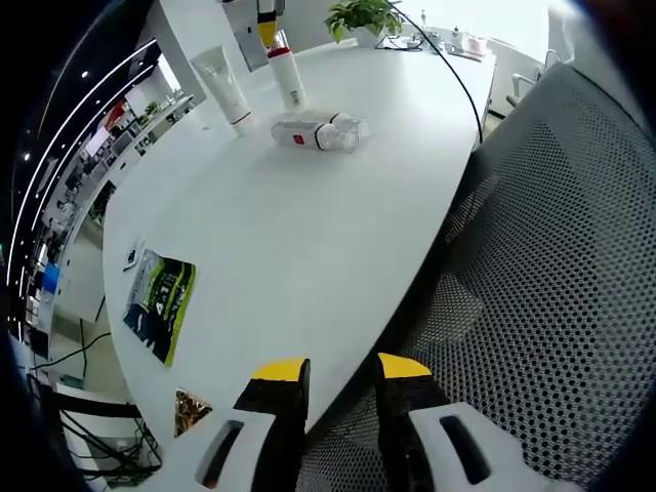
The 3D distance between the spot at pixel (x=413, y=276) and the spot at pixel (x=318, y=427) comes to 13.2 centimetres.
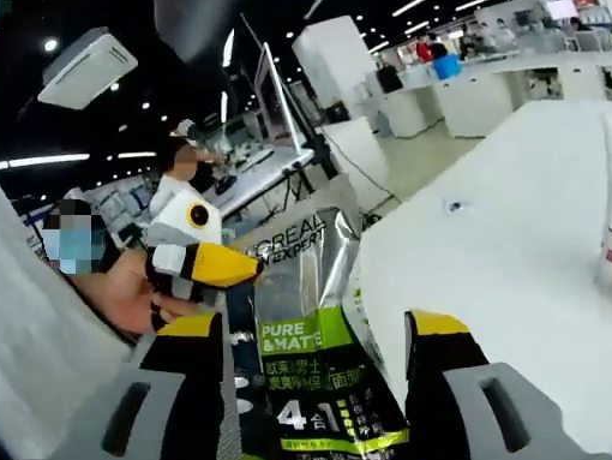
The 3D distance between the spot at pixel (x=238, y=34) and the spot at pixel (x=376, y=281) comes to 431.9 centimetres.
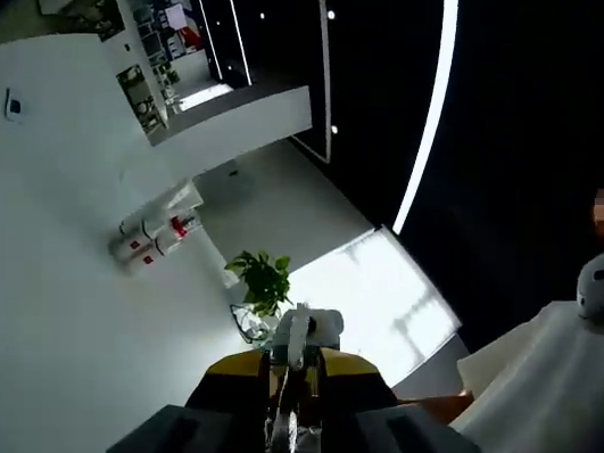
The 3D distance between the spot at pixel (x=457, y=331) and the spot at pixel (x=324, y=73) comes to 362.0 centimetres.
